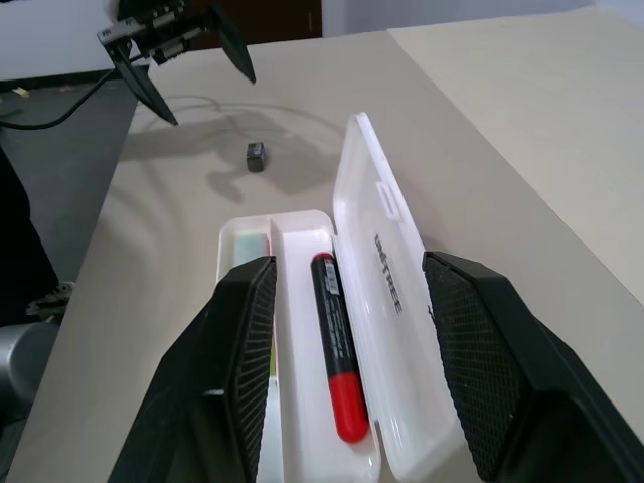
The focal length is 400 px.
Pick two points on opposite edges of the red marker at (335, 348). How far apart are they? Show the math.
Real span ~ 1.7 cm
Opposite edges: (324, 350), (353, 345)
Span in the image = sqrt((353 - 324)**2 + (350 - 345)**2) = 29 px
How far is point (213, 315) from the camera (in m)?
0.070
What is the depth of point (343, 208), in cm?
28.1
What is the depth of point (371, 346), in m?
0.218
